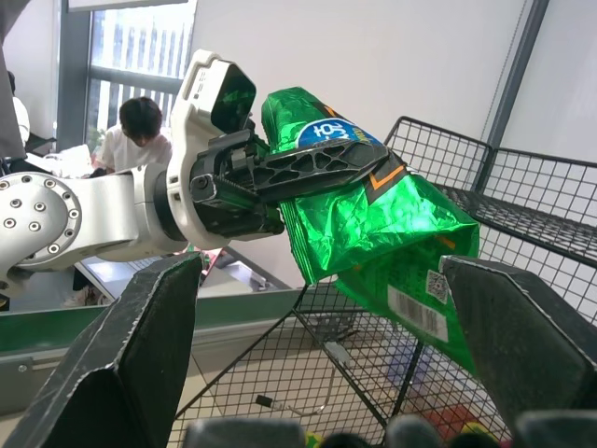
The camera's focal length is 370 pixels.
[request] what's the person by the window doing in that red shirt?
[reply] the shirt is white, not red
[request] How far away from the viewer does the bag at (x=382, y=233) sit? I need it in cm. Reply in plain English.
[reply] About 15.9 centimetres from the camera.
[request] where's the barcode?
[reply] it's on the lower part of the shiny green packaging, next to a small qr code.
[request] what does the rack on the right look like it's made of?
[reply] it looks like black metal wire.
